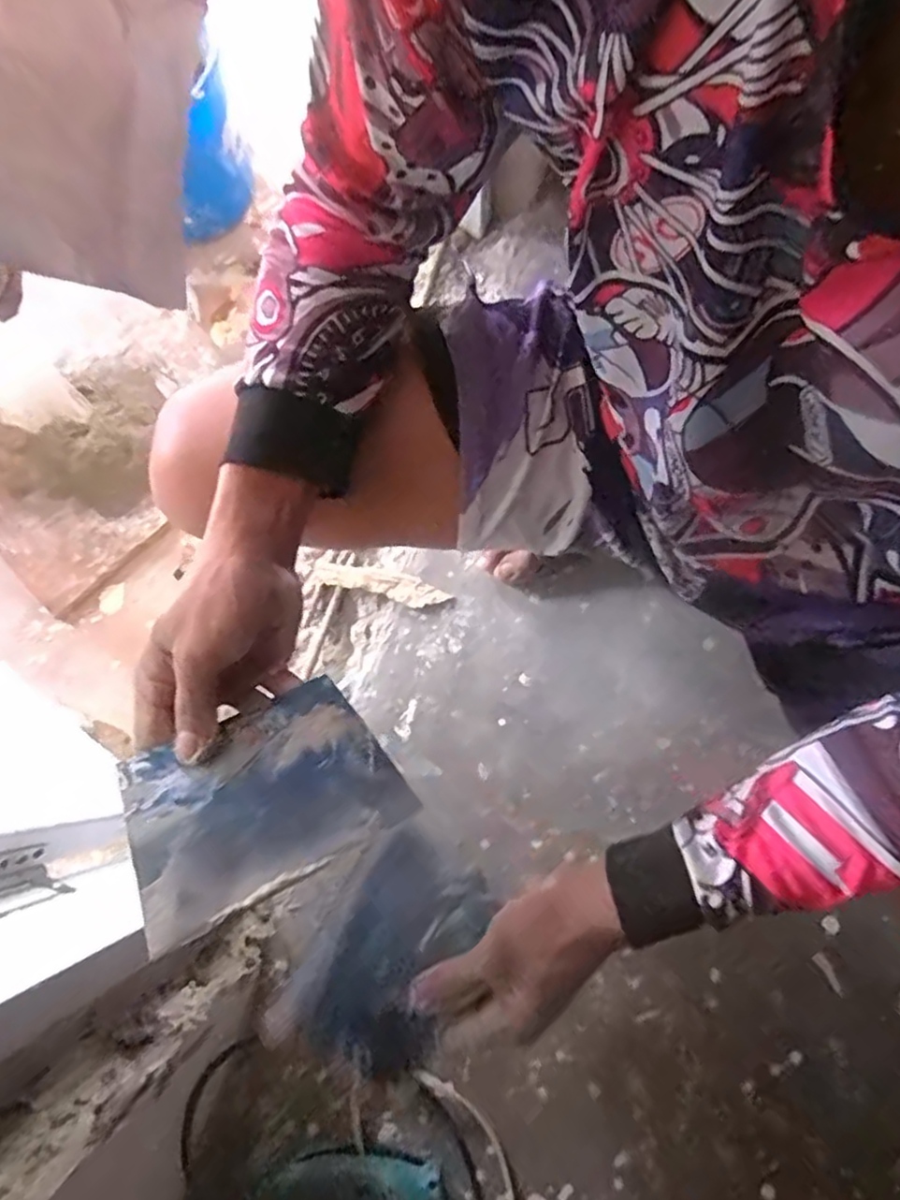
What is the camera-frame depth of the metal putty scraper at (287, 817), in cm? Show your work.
Opposite edges: (144, 935), (409, 784)
Actual size across the view ≈ 16.4 cm
Size in pixels = √((409 − 144)² + (935 − 784)²) = 305 px
Focal length ≈ 680 px
Distance from the camera = focal length × actual size / size in pixels = 680 × 16.4 / 305 = 36.6 cm
